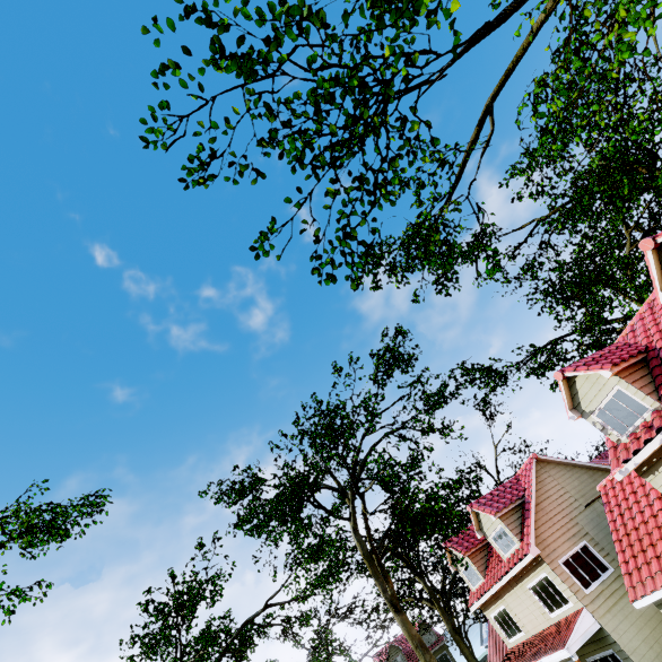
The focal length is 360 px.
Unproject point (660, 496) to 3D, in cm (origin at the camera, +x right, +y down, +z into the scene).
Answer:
(1214, 612, 1359)

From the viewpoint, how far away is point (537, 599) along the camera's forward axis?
17.1 metres

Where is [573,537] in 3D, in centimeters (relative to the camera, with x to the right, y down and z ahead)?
(1136, 969, 1712)

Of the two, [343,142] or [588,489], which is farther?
[588,489]

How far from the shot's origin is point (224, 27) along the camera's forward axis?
545 centimetres

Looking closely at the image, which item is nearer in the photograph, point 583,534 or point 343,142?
point 343,142

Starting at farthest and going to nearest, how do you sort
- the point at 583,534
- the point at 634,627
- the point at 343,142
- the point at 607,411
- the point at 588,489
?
the point at 588,489 → the point at 583,534 → the point at 634,627 → the point at 607,411 → the point at 343,142

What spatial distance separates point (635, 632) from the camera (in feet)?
47.3

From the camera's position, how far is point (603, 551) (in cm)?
1671

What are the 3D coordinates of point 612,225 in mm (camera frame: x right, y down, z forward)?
(21093, -7912, 27945)

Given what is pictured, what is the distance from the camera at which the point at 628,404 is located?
11673 millimetres

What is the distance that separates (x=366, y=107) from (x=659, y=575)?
17470mm

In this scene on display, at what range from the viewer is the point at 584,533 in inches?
680

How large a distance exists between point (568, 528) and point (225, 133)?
70.6 feet

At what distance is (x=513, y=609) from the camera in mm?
18787

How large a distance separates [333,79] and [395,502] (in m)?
26.0

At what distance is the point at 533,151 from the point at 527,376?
23687 mm

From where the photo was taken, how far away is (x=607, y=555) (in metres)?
16.6

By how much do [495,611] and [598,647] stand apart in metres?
6.19

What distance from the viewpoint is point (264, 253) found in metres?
6.76

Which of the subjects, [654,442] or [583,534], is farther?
[583,534]

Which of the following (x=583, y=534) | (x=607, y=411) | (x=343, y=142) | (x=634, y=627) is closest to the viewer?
(x=343, y=142)

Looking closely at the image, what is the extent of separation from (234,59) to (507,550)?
22.2 m
